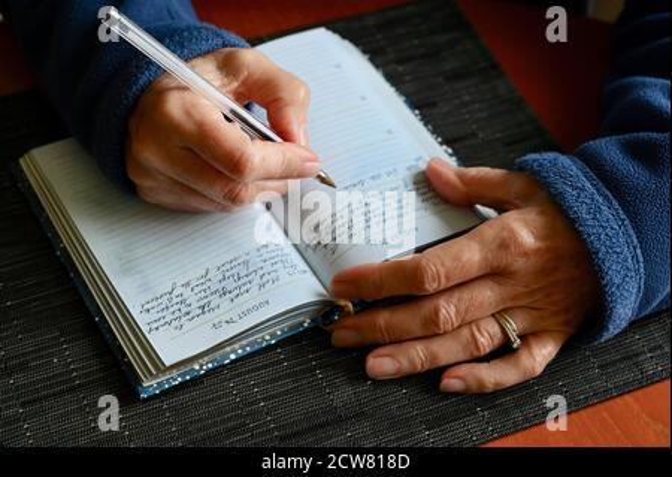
Estimate the distance from the camera to the jacket cuff at 596,237. Answer: The jacket cuff at 596,237 lies at roughly 79.8 centimetres from the camera.
If I'm looking through this camera, how far away is the open notebook? Answer: The open notebook appears at a camera distance of 81.2 centimetres.
At what distance from the camera does the ballpoint pen appear? Answer: The distance between the camera and the ballpoint pen comes out to 78.7 centimetres.
Could you estimate how far pixel 90,248 is from the camera? Answer: The distance from the camera to pixel 90,248 is 81.6 centimetres.
Checking: how far is pixel 54,323 from my camera right now? Answer: The depth of pixel 54,323 is 80.1 centimetres.
how far away is the ballpoint pen at 193,79 from the open notebook at 217,257 Answer: distance from the open notebook at 217,257 to the ballpoint pen at 193,79 is roughly 10.1 centimetres
How far away from the viewer does pixel 139,139 sit? Answer: By my estimate, pixel 139,139 is 80.9 centimetres from the camera.
